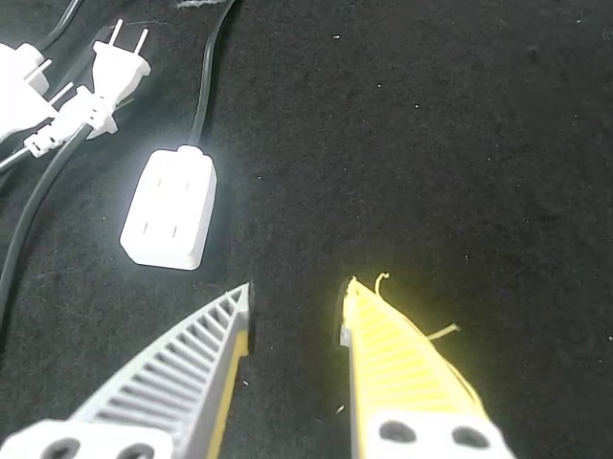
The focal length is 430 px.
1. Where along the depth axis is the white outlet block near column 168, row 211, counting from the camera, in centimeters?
Roughly 18 cm.
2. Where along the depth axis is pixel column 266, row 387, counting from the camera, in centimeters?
It's about 17 cm away.
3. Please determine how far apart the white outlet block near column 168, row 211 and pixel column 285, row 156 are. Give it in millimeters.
Around 66 mm.
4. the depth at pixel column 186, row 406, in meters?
The camera is 0.08 m from pixel column 186, row 406.
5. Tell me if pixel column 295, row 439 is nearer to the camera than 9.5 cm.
No
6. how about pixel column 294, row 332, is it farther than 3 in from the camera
Yes
